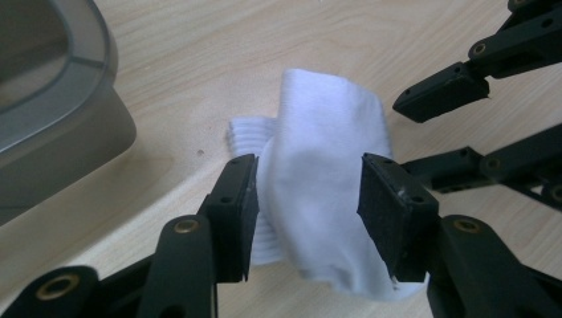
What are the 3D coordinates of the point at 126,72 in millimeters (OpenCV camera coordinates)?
(-83, -47, 153)

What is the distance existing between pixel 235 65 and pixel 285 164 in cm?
7.4

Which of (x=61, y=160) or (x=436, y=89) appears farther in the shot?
(x=436, y=89)

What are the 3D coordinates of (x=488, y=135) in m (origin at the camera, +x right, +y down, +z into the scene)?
(0.147, -0.017, 0.203)

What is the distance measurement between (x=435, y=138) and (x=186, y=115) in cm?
15.9

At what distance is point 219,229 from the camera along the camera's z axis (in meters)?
0.070

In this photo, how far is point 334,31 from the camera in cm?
18.9

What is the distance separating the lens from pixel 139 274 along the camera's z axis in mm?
59

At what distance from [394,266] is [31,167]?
0.119 meters

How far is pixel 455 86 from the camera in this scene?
139mm

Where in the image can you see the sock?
(324, 179)

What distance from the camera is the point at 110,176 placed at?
0.142m

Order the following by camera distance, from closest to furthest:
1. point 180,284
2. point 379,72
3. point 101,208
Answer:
1. point 180,284
2. point 101,208
3. point 379,72

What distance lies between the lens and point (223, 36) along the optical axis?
6.71 inches

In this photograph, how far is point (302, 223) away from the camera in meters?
0.135

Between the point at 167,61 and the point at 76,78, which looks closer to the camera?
the point at 76,78

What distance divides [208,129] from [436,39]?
177mm

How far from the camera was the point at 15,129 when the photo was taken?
6.7 centimetres
